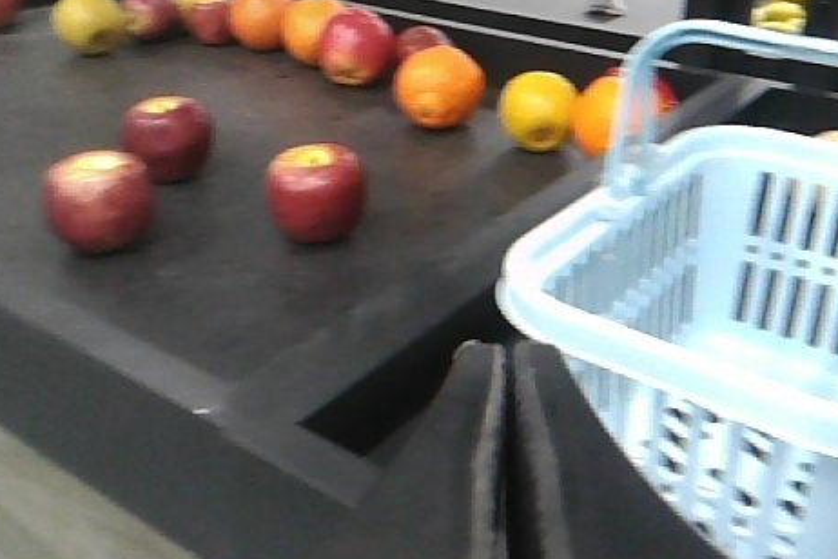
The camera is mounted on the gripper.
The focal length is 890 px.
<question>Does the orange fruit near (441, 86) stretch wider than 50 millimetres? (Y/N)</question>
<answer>Y</answer>
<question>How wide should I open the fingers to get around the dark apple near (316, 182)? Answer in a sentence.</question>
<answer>The width across the dark apple near (316, 182) works out to 0.077 metres.</answer>
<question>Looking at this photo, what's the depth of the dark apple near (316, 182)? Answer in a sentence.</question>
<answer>The dark apple near (316, 182) sits 0.708 metres from the camera.</answer>
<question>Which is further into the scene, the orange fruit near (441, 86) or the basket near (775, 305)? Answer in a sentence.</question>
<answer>Given the orange fruit near (441, 86) and the basket near (775, 305), the farther one from the lens is the orange fruit.</answer>
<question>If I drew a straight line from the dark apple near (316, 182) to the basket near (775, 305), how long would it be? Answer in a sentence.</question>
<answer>The basket near (775, 305) lies at a distance from the dark apple near (316, 182) of about 0.356 metres.</answer>
